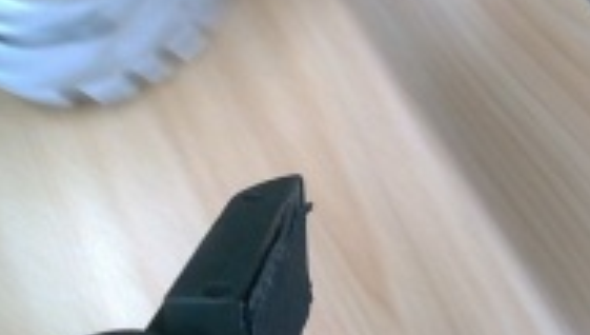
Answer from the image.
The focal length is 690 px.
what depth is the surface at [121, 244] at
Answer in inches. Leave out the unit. 9.4
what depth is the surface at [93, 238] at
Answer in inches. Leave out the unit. 9.4
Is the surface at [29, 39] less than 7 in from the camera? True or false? False
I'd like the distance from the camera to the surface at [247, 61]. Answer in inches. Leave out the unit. 10.2
